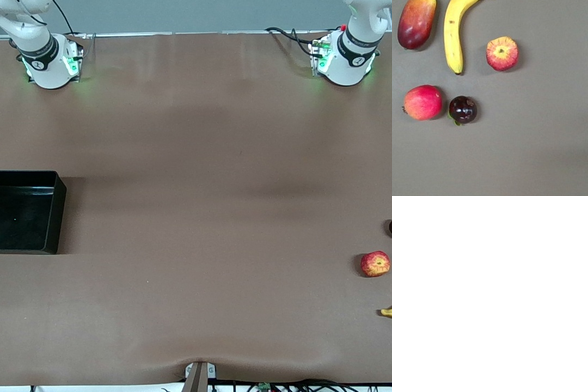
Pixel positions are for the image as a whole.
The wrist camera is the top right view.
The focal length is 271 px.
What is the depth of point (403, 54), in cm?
61.2
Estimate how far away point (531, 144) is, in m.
0.617
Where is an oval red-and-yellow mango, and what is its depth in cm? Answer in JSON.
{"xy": [417, 21], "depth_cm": 54.9}
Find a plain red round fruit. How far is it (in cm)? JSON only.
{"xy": [423, 102], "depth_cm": 56.0}
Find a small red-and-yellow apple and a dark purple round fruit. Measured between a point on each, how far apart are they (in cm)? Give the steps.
Small red-and-yellow apple: at (502, 54), depth ≈ 53.6 cm
Dark purple round fruit: at (463, 109), depth ≈ 56.8 cm
Difference across the image ≈ 13.5 cm
Depth difference = 56.8 − 53.6 = 3.2 cm
Straight-line distance = √(difference across the image² + depth difference²) = √(13.5² + 3.2²) = 13.9 cm
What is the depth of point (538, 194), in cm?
63.2
